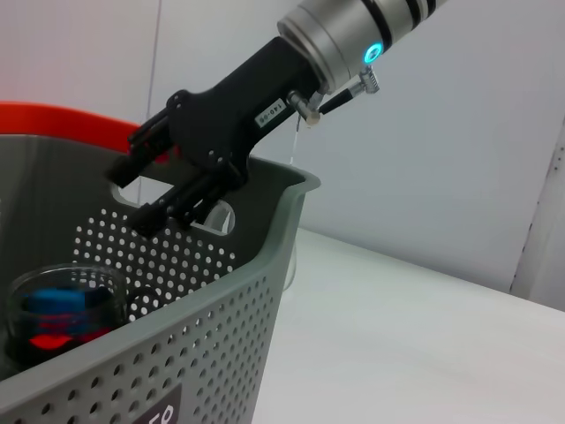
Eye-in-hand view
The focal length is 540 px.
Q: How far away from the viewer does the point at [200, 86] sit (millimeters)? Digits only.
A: 627
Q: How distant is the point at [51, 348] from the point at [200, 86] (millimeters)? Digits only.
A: 380
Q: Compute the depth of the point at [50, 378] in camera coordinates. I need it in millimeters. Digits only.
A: 158
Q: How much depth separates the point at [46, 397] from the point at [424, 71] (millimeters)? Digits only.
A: 651
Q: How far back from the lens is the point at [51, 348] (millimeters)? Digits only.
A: 329
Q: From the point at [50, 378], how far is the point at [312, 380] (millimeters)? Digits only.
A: 342
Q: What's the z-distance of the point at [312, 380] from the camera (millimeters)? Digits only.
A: 471
